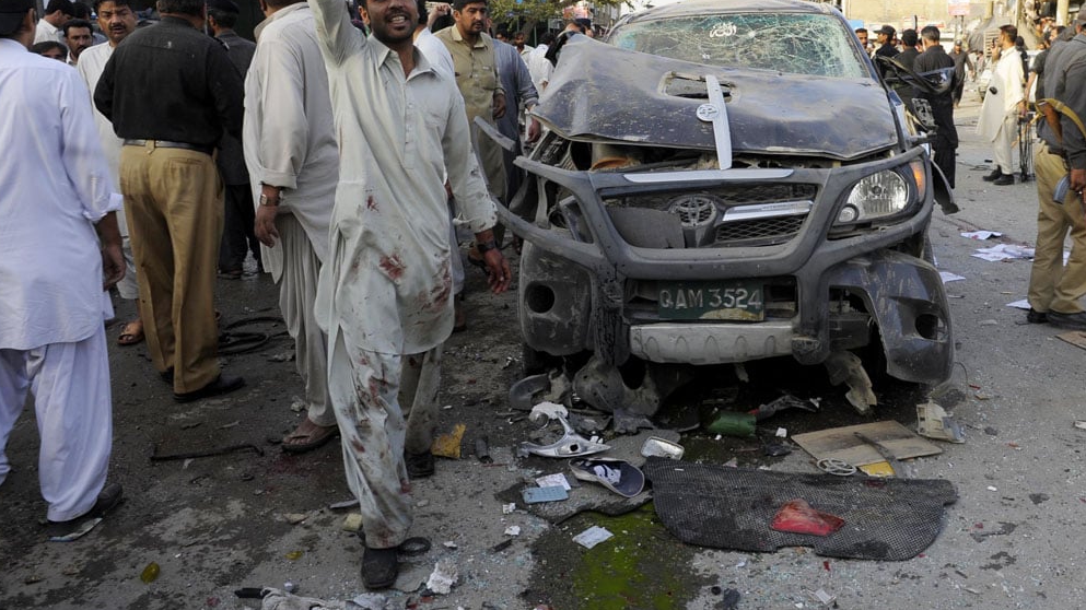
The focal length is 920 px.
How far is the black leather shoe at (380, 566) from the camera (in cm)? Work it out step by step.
Opposite edges: (380, 548), (380, 591)
Actual size across the line of sight ≈ 13.3 cm
Size in the image = 591 − 548 = 43 px
Depth = focal length × actual size / size in the image = 920 × 13.3 / 43 = 284.6 cm
